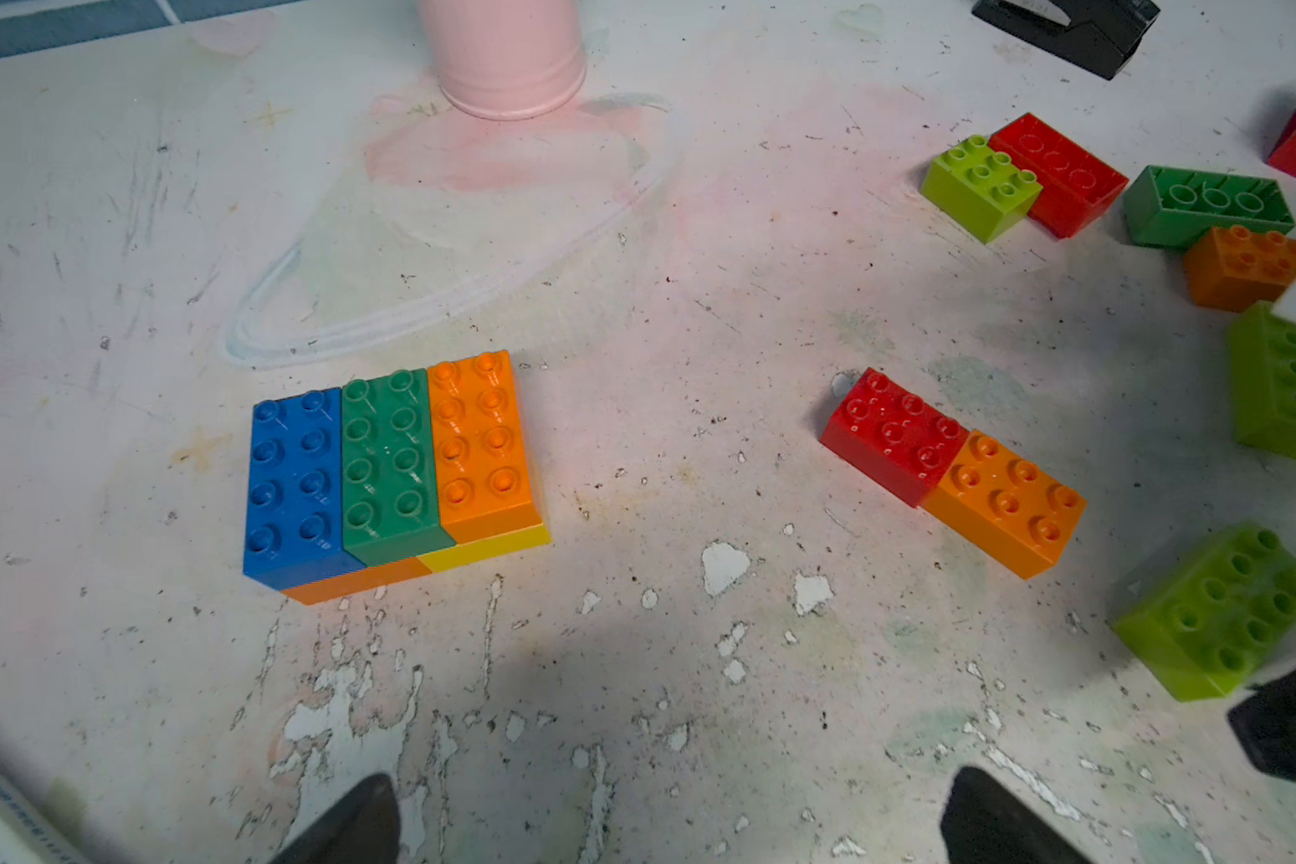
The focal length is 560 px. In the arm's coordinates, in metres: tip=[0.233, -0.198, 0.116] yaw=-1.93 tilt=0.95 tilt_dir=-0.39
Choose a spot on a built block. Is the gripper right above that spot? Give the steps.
Built block: pixel (391, 470)
Spot straight below the gripper: (660, 774)
Gap right in the picture ≈ -0.096 m
Gap up in the picture ≈ 0.089 m
Picture right, in the arm's axes = (cos(yaw), sin(yaw)) = (cos(-1.93), sin(-1.93)) = (-0.352, -0.936)
Picture up, in the arm's axes = (-sin(yaw), cos(yaw)) = (0.936, -0.352)
Move = gap right × picture right + gap up × picture up = -0.096 × (-0.352, -0.936) + 0.089 × (0.936, -0.352) = (0.117, 0.059) m
New position = tip + move = (0.233, -0.198) + (0.117, 0.059) = (0.350, -0.139) m
Distance to move = √(0.117² + 0.059²) = 0.131 m
Lined up (within 0.02 m)? 0.131 ≥ 0.02, so no
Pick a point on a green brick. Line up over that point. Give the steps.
Green brick: pixel (1203, 204)
Spot straight below the gripper: (660, 774)
Gap right in the picture ≈ 0.270 m
Gap up in the picture ≈ 0.235 m
Picture right, in the arm's axes = (cos(yaw), sin(yaw)) = (cos(-1.93), sin(-1.93)) = (-0.352, -0.936)
Picture up, in the arm's axes = (-sin(yaw), cos(yaw)) = (0.936, -0.352)
Move = gap right × picture right + gap up × picture up = 0.270 × (-0.352, -0.936) + 0.235 × (0.936, -0.352) = (0.125, -0.335) m
New position = tip + move = (0.233, -0.198) + (0.125, -0.335) = (0.358, -0.533) m
Distance to move = √(0.125² + (-0.335)²) = 0.358 m
Already lined up (within 0.02 m)? 0.358 ≥ 0.02, so no
